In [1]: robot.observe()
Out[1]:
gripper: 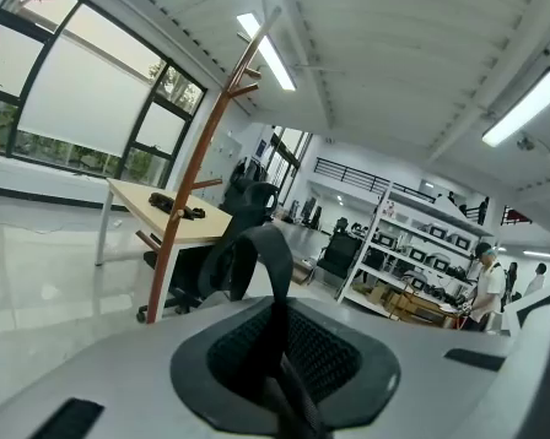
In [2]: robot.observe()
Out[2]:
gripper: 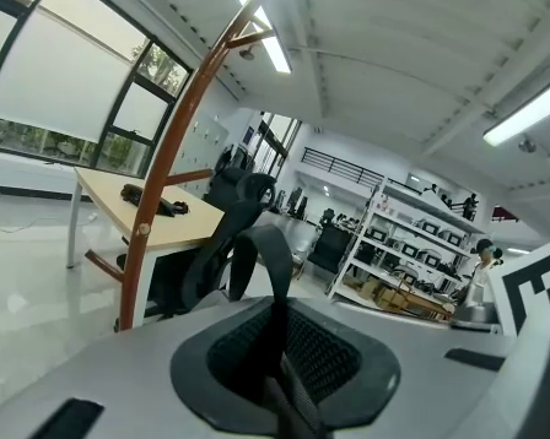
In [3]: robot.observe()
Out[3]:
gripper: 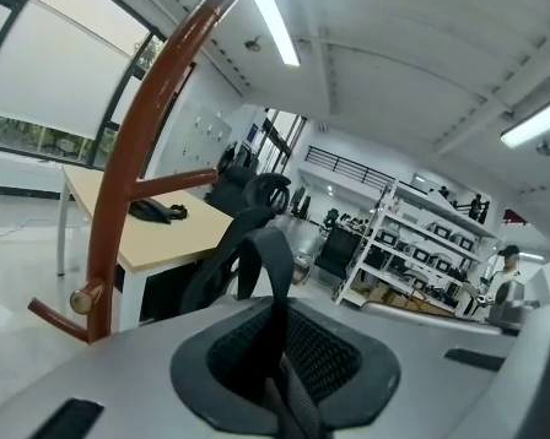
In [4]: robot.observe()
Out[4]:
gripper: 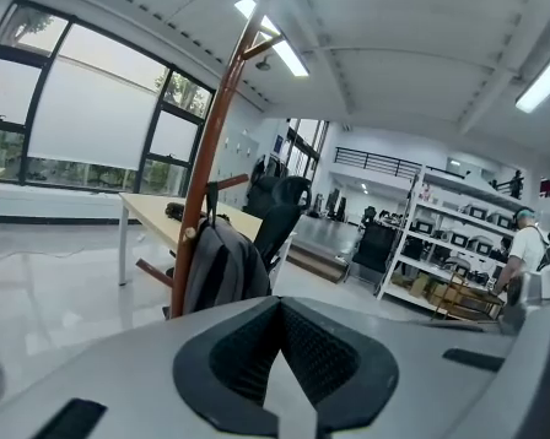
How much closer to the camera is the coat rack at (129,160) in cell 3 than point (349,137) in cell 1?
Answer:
2.89 m.
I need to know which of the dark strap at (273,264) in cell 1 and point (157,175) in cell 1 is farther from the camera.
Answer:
Point (157,175) in cell 1.
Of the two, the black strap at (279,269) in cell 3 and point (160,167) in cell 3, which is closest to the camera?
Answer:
The black strap at (279,269) in cell 3.
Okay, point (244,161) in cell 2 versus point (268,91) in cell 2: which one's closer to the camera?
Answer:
Point (268,91) in cell 2.
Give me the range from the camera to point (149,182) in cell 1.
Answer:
About 2.96 m.
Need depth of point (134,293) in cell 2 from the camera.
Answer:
About 0.30 m.
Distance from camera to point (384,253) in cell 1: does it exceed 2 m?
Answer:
Yes.
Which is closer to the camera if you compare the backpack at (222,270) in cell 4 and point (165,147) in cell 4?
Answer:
The backpack at (222,270) in cell 4.
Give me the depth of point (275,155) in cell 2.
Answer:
About 4.31 m.
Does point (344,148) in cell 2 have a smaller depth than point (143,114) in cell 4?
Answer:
No.
